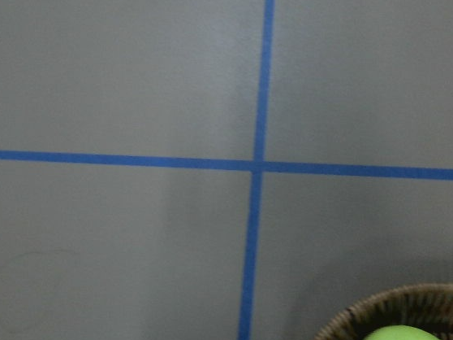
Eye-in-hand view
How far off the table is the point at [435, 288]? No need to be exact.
around 4 cm
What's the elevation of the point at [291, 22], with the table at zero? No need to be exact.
around 0 cm
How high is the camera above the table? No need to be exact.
around 32 cm
